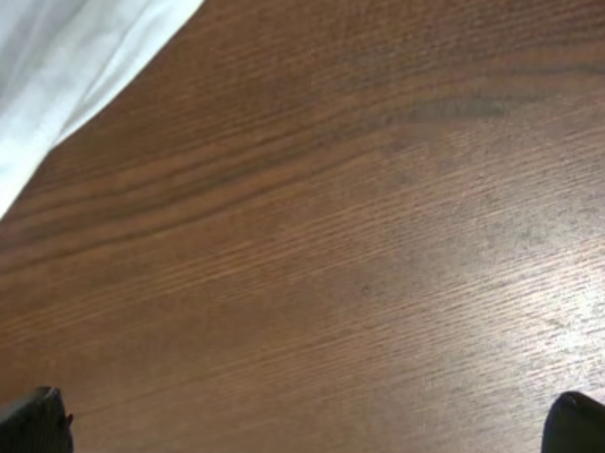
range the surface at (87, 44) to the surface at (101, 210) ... 6.6 centimeters
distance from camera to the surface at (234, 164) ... 21.1 centimeters
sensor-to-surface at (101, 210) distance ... 21.4 centimeters
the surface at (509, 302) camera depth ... 23.1 centimeters
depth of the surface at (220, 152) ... 21.0 centimeters
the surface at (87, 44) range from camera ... 19.7 centimeters
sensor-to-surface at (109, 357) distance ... 23.2 centimeters
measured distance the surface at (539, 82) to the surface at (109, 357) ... 21.9 centimeters
